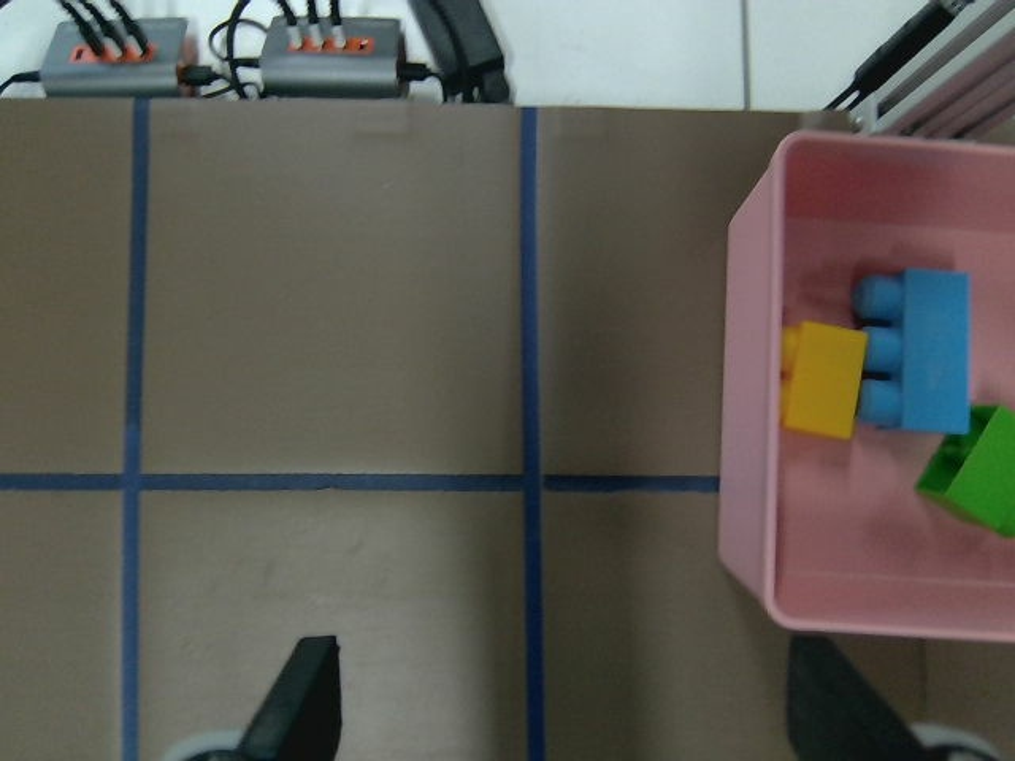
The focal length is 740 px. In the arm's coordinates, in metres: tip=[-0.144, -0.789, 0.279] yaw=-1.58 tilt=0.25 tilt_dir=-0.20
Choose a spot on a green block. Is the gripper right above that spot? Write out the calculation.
Green block: pixel (971, 471)
Going straight down, the gripper lands at: (515, 540)
Gap right in the image ≈ 0.256 m
Gap up in the image ≈ 0.036 m
Image right, in the arm's axes = (cos(yaw), sin(yaw)) = (cos(-1.58), sin(-1.58)) = (-0.009, -1.000)
Image up, in the arm's axes = (-sin(yaw), cos(yaw)) = (1.000, -0.009)
Move = gap right * image right + gap up * image up = 0.256 * (-0.009, -1.000) + 0.036 * (1.000, -0.009) = (0.034, -0.256) m
Target = tip + move = (-0.144, -0.789) + (0.034, -0.256) = (-0.110, -1.045) m
Length of the move = sqrt(0.034^2 + (-0.256)^2) = 0.258 m
Lined up (within 0.02 m)? 0.258 >= 0.02, so no
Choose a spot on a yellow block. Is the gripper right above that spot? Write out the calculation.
Yellow block: pixel (822, 355)
Going straight down, the gripper lands at: (515, 540)
Gap right in the image ≈ 0.174 m
Gap up in the image ≈ 0.104 m
Image right, in the arm's axes = (cos(yaw), sin(yaw)) = (cos(-1.58), sin(-1.58)) = (-0.009, -1.000)
Image up, in the arm's axes = (-sin(yaw), cos(yaw)) = (1.000, -0.009)
Move = gap right * image right + gap up * image up = 0.174 * (-0.009, -1.000) + 0.104 * (1.000, -0.009) = (0.102, -0.175) m
Target = tip + move = (-0.144, -0.789) + (0.102, -0.175) = (-0.042, -0.964) m
Length of the move = sqrt(0.102^2 + (-0.175)^2) = 0.203 m
Lined up (within 0.02 m)? 0.203 >= 0.02, so no
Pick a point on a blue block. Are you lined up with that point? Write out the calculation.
Blue block: pixel (917, 308)
Going straight down, the gripper lands at: (515, 540)
Gap right in the image ≈ 0.231 m
Gap up in the image ≈ 0.130 m
Image right, in the arm's axes = (cos(yaw), sin(yaw)) = (cos(-1.58), sin(-1.58)) = (-0.009, -1.000)
Image up, in the arm's axes = (-sin(yaw), cos(yaw)) = (1.000, -0.009)
Move = gap right * image right + gap up * image up = 0.231 * (-0.009, -1.000) + 0.130 * (1.000, -0.009) = (0.128, -0.232) m
Target = tip + move = (-0.144, -0.789) + (0.128, -0.232) = (-0.016, -1.021) m
Length of the move = sqrt(0.128^2 + (-0.232)^2) = 0.265 m
Lined up (within 0.02 m)? 0.265 >= 0.02, so no
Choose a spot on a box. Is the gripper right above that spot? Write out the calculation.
Box: pixel (830, 535)
Going straight down, the gripper lands at: (515, 540)
Gap right in the image ≈ 0.189 m
Gap up in the image ≈ 0.001 m
Image right, in the arm's axes = (cos(yaw), sin(yaw)) = (cos(-1.58), sin(-1.58)) = (-0.009, -1.000)
Image up, in the arm's axes = (-sin(yaw), cos(yaw)) = (1.000, -0.009)
Move = gap right * image right + gap up * image up = 0.189 * (-0.009, -1.000) + 0.001 * (1.000, -0.009) = (-0.001, -0.189) m
Target = tip + move = (-0.144, -0.789) + (-0.001, -0.189) = (-0.145, -0.978) m
Length of the move = sqrt((-0.001)^2 + (-0.189)^2) = 0.189 m
Lined up (within 0.02 m)? 0.189 >= 0.02, so no
